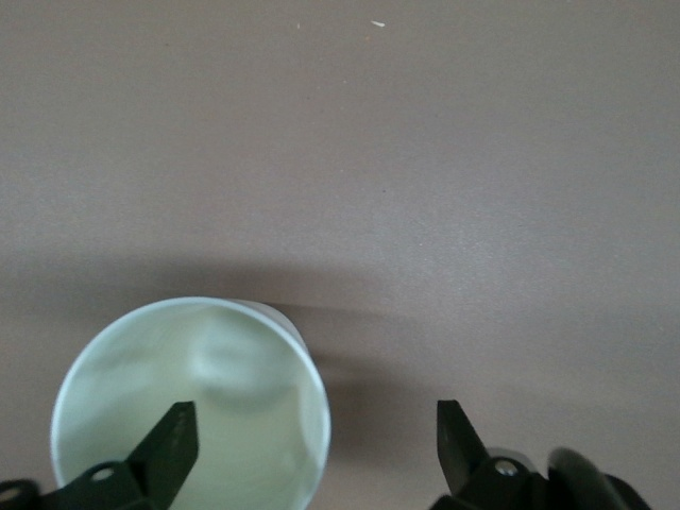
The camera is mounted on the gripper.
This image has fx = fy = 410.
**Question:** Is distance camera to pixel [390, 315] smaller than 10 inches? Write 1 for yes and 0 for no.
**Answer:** 1

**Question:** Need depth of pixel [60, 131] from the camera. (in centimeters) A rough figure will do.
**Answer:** 19

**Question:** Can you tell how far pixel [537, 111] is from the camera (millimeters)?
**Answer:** 200

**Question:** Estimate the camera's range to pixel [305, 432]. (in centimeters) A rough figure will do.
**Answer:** 16

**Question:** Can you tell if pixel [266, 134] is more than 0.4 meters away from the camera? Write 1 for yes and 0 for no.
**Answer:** 0

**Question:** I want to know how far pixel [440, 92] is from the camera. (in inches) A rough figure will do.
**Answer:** 8

